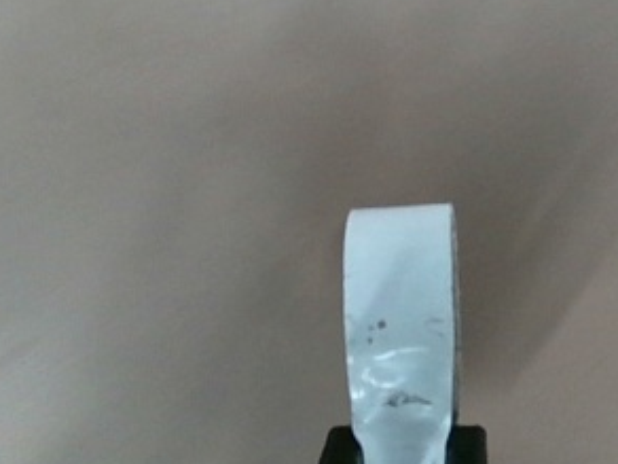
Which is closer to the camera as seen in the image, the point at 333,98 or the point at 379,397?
the point at 379,397

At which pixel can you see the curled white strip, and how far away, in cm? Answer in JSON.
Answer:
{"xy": [401, 371], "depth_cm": 14.8}

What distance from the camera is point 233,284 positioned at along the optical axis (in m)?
0.19

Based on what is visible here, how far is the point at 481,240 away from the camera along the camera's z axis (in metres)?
0.18

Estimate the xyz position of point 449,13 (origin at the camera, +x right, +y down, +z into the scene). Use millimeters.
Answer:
(29, -45, 165)

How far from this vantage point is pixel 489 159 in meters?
0.17

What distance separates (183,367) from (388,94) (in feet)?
0.25

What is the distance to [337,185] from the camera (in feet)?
0.58

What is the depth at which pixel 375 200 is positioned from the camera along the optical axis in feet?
0.58

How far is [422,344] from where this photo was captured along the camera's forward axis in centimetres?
14.7

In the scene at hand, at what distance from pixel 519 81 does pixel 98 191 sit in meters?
0.09

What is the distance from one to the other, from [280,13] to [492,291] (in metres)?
0.08

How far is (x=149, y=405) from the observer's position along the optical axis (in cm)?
19.6

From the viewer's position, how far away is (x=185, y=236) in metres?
0.18

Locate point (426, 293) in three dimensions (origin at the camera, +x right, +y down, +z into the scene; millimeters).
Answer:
(21, 11, 148)

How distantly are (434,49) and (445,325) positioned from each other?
0.06m

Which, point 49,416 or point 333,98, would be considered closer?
point 333,98

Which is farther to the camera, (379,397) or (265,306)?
(265,306)
